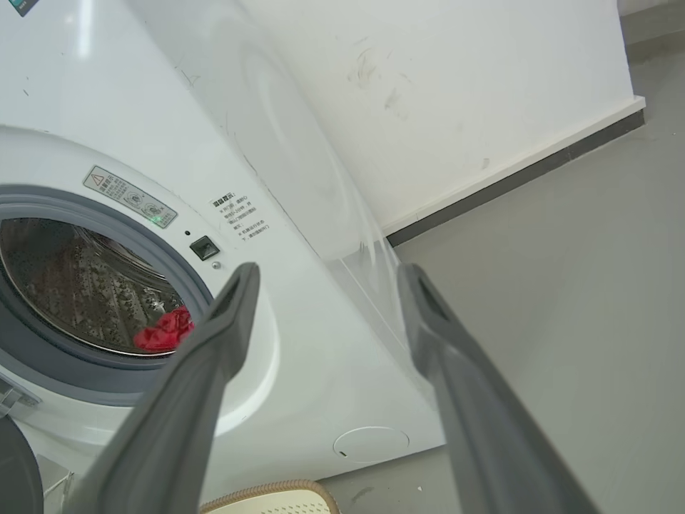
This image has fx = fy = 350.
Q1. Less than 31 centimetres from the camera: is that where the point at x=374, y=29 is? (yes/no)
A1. No

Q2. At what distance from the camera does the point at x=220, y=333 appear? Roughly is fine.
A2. 8 centimetres or so.

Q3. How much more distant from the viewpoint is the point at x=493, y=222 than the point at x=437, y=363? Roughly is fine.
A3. by 80 centimetres

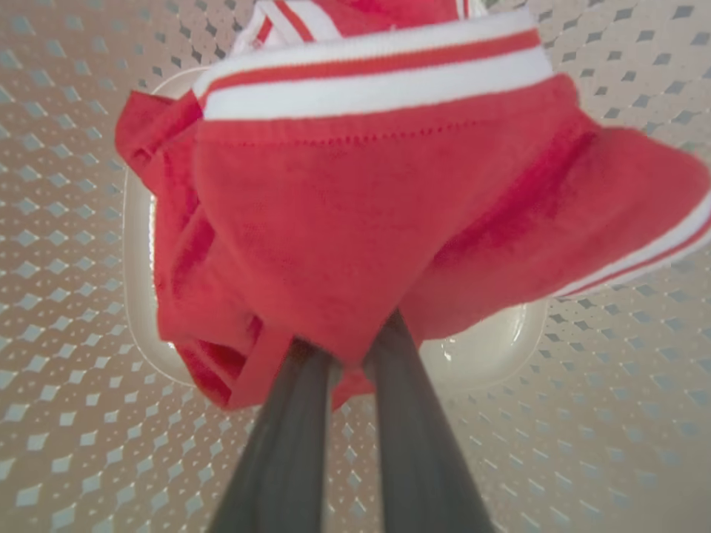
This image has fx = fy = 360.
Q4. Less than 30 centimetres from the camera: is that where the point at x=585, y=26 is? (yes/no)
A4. Yes

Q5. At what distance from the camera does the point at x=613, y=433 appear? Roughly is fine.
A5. 16 centimetres or so.

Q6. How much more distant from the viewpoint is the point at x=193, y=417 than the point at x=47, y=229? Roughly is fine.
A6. by 5 centimetres

